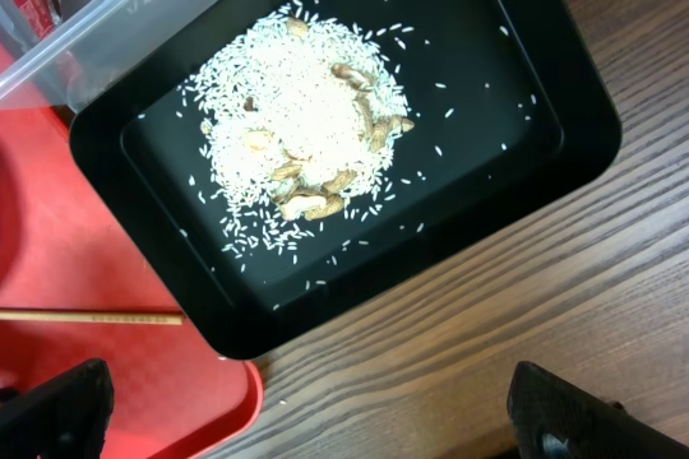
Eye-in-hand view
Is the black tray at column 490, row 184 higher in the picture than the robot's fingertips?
Yes.
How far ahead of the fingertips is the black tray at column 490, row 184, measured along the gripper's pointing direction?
0.180 m.
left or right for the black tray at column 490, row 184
Right.
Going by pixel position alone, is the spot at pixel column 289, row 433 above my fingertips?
No.
